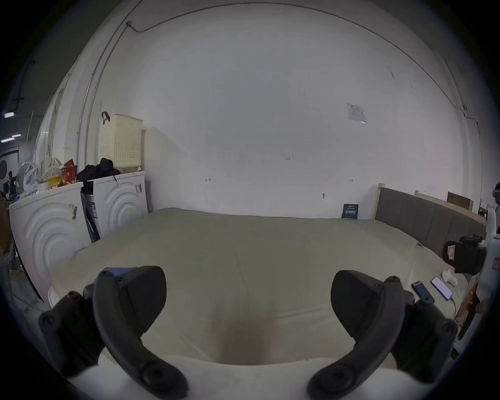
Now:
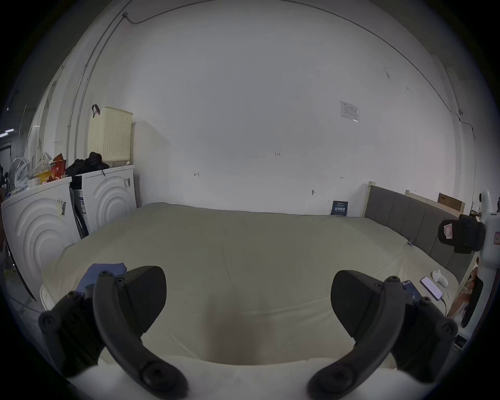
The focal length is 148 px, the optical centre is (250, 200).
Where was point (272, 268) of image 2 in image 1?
[286, 271]
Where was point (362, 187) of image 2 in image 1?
[372, 189]
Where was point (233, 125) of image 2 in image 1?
[243, 131]
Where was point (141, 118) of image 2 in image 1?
[151, 124]
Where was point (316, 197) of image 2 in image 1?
[327, 200]
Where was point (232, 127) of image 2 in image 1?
[242, 133]
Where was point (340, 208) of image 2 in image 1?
[351, 211]
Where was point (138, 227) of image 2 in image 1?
[151, 232]
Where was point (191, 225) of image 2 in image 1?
[204, 230]
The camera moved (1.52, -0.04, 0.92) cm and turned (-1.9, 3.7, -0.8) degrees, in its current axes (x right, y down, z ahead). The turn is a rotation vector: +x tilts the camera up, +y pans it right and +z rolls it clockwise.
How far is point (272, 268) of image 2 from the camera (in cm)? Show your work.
Same point in image 1: (286, 271)
Lens distortion: too large to triangulate
Estimated depth ≈ 52.6 cm
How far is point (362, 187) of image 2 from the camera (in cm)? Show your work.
Same point in image 1: (372, 189)
Lens distortion: too large to triangulate
Estimated depth ≈ 117.8 cm
